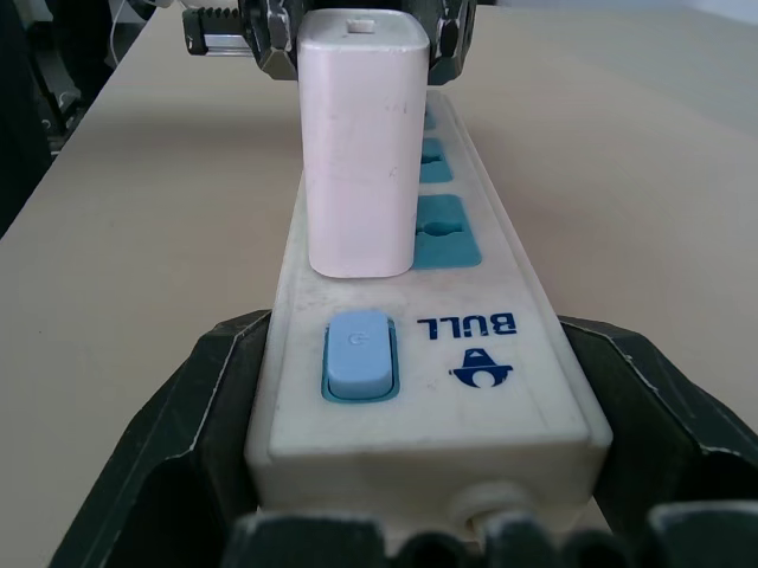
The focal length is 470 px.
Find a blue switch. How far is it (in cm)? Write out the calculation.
Pixel: (357, 353)
Opposite edges: (323, 356), (394, 356)
Apparent size = 394 - 323 = 71 px
Real size ≈ 1.2 cm
Depth = focal length · real size / apparent size = 470 · 1.2 / 71 = 7.9 cm
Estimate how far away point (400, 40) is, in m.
0.078
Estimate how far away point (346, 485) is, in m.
0.070
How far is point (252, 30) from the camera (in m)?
0.084
